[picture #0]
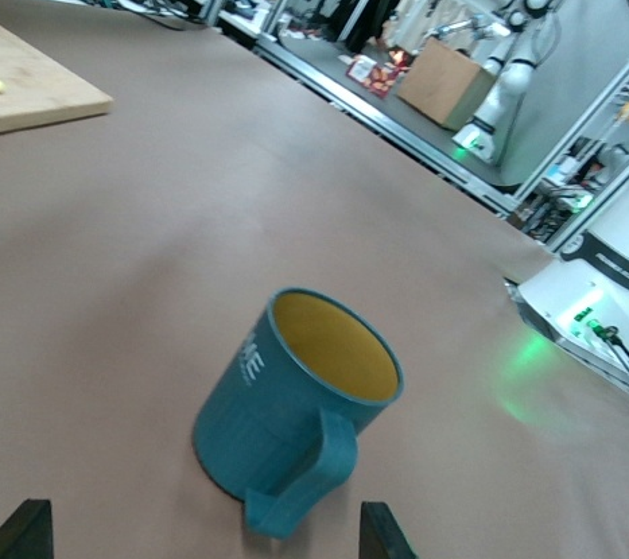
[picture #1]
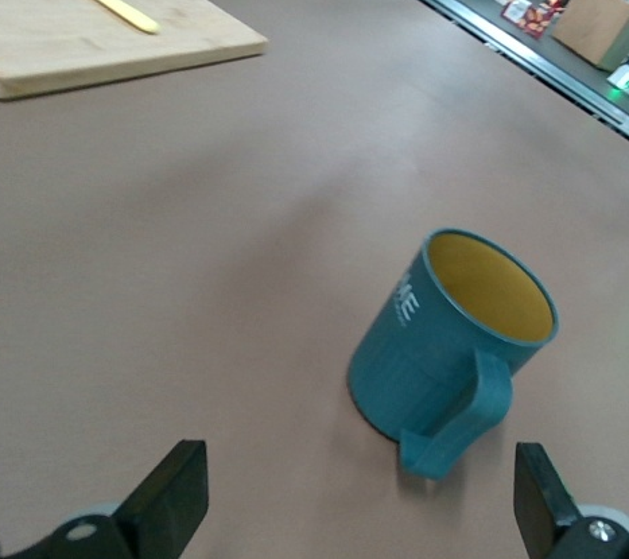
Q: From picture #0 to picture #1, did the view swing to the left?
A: Yes.
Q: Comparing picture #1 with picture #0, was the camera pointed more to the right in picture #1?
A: No.
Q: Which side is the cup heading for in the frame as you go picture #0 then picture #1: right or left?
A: Right.
